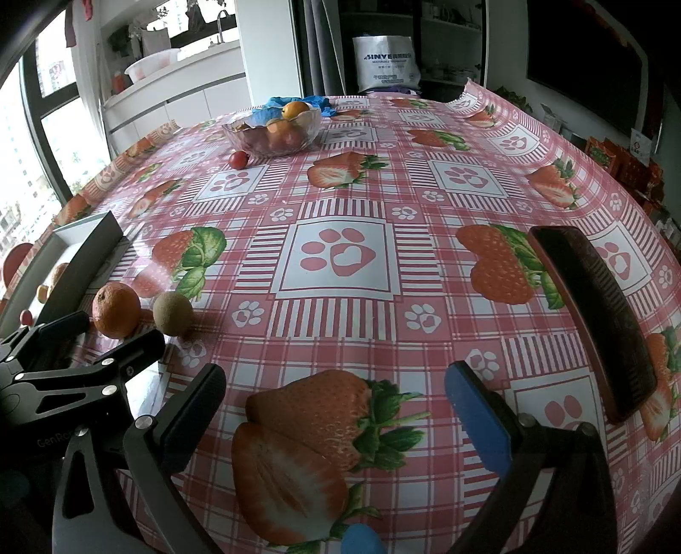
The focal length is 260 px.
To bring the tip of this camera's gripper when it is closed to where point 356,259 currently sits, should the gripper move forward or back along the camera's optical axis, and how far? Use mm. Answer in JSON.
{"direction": "forward", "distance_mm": 33}

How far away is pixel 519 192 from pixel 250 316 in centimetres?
27.8

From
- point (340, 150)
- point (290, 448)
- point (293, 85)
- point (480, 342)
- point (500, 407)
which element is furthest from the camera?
point (293, 85)

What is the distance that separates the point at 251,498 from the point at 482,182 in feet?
1.01

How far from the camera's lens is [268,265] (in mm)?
167

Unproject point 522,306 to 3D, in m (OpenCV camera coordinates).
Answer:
(0.115, 0.009, 0.130)

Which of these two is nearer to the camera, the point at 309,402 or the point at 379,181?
the point at 309,402

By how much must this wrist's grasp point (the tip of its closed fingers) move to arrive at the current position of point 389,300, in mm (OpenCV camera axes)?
(29, -32, 12)

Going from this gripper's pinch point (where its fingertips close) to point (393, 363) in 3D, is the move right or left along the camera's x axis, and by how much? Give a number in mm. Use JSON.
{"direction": "right", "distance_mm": 27}

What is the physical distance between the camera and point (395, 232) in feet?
0.58

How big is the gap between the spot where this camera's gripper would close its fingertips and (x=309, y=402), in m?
0.03

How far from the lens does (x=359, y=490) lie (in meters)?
0.08

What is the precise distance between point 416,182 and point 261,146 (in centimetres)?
17.9

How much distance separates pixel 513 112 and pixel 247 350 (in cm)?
48.8

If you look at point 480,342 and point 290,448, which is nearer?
point 290,448

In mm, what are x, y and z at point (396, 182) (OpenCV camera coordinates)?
(58, -100, 222)

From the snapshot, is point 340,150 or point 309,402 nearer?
point 309,402

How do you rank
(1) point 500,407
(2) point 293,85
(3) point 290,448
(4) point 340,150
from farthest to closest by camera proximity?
(2) point 293,85, (4) point 340,150, (3) point 290,448, (1) point 500,407

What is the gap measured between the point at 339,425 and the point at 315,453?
0.65 inches

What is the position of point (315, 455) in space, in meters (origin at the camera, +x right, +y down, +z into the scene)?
(-0.008, 0.068, 0.094)

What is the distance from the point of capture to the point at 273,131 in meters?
0.25

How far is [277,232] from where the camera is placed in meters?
0.19

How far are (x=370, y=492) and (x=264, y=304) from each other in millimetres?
112

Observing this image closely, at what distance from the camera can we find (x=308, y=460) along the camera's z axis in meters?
0.09

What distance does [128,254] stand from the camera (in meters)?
0.20

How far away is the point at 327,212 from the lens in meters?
0.20

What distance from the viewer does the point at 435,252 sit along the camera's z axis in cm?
16.2
